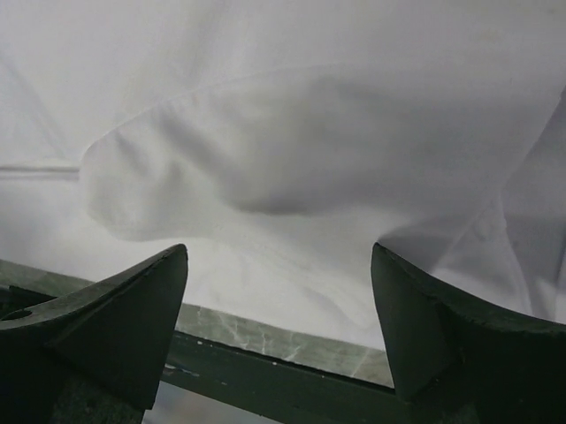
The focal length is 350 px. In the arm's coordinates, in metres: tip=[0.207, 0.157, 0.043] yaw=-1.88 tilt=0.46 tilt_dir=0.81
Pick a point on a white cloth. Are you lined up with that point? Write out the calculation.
White cloth: at (276, 136)
Where the gripper would land: (304, 212)
Offset right in the image ≈ -0.014 m
Offset up in the image ≈ 0.038 m
Image right, in the arm's axes = (cos(yaw), sin(yaw)) = (cos(-1.88), sin(-1.88)) = (-0.304, -0.953)
Image up, in the arm's axes = (-sin(yaw), cos(yaw)) = (0.953, -0.304)
Move = offset right × image right + offset up × image up = -0.014 × (-0.304, -0.953) + 0.038 × (0.953, -0.304) = (0.040, 0.002) m
New position = tip + move = (0.207, 0.157) + (0.040, 0.002) = (0.247, 0.159) m
Distance to move = √(0.040² + 0.002²) = 0.040 m
Lined up (within 0.02 m)? 0.040 ≥ 0.02, so no
